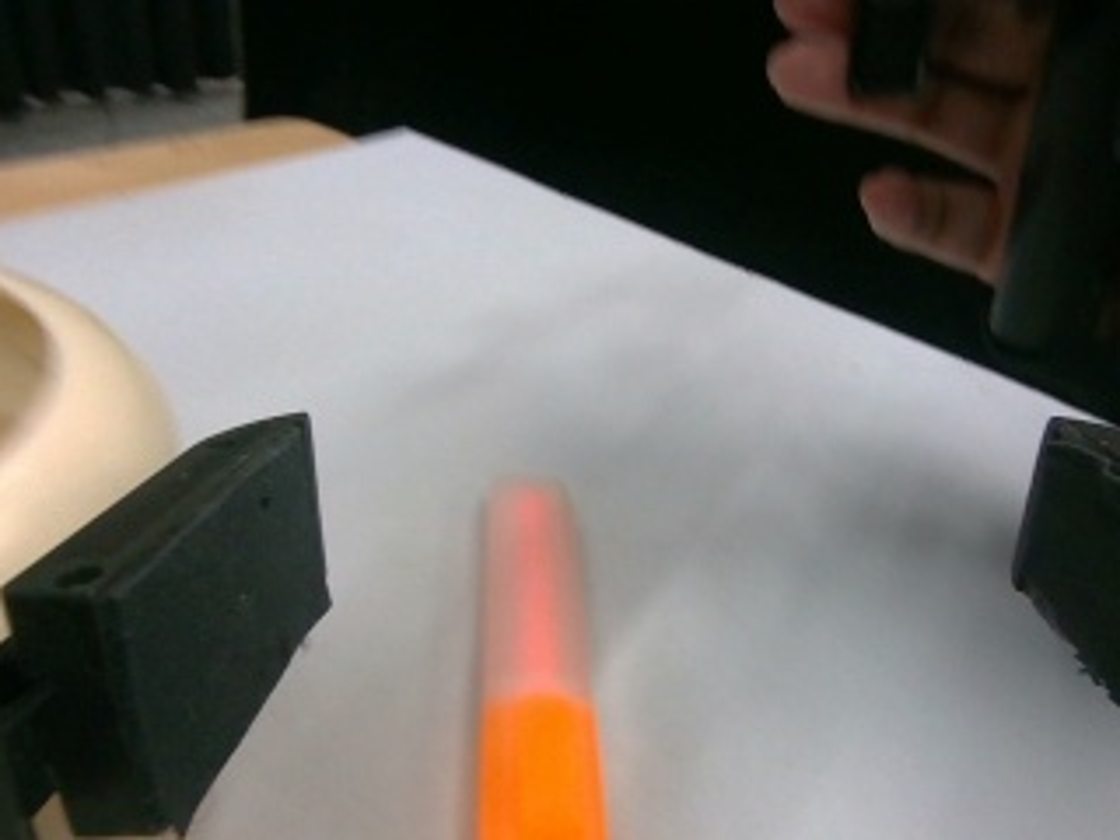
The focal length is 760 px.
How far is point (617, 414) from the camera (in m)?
0.30
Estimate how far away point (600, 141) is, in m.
1.05
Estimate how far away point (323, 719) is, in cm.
17.5
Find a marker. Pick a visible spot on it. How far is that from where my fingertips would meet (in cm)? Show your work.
Where the fingertips would meet: at (663, 471), depth ≈ 11.4 cm
Marker: at (537, 698), depth ≈ 17.2 cm
Forward = object depth − fingertip depth = 17.2 − 11.4 = 5.8 cm
Right of the fingertips ≈ -2.3 cm
Down from the fingertips ≈ 5.5 cm
Total distance = √(forward² + right² + down²) = √(5.8² + (-2.3)² + 5.5²) = 8.3 cm
